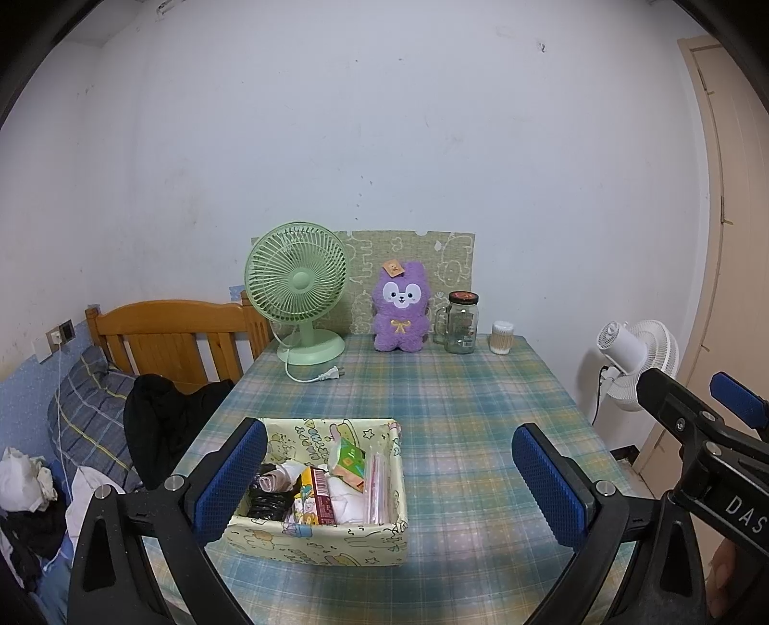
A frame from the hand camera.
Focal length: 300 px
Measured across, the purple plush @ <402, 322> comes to 12.3 centimeters.
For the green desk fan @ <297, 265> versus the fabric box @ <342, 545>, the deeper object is the green desk fan.
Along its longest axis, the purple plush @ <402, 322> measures 17.8 centimeters.
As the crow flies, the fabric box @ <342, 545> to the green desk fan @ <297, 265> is 48.1 centimeters.
